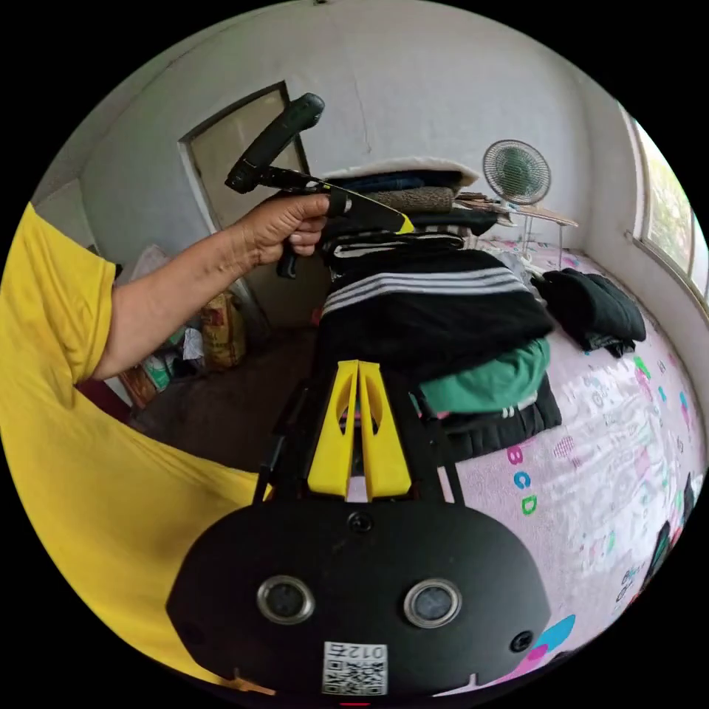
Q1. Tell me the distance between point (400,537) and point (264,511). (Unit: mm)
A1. 37 millimeters

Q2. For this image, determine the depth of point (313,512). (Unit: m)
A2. 0.046 meters

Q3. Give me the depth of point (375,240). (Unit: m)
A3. 0.676 meters

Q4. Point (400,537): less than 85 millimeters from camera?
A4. Yes

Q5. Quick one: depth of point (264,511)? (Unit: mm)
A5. 44 millimeters

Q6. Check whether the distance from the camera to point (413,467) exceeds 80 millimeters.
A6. No

